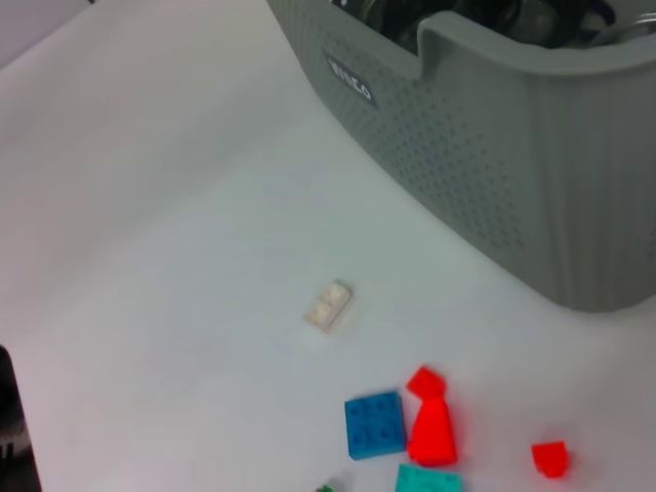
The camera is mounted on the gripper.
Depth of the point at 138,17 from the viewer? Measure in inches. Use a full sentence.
From the viewpoint of this photo, the point at 138,17 is 27.8 inches away.
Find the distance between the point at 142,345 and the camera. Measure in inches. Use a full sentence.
The estimated depth of the point at 142,345 from the camera is 17.4 inches.
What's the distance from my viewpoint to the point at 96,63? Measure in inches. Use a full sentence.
Seen from the camera, the point at 96,63 lies at a depth of 27.0 inches.
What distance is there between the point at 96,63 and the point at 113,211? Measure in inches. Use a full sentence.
The actual distance between the point at 96,63 and the point at 113,211 is close to 9.3 inches.
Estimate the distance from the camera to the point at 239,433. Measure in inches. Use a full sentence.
From where the picture was taken, the point at 239,433 is about 14.8 inches away.
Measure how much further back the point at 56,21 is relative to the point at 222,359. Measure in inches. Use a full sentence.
From the camera, the point at 56,21 is more distant than the point at 222,359 by 13.8 inches.
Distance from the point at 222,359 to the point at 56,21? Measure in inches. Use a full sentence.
Measured point to point, the point at 56,21 and the point at 222,359 are 22.1 inches apart.
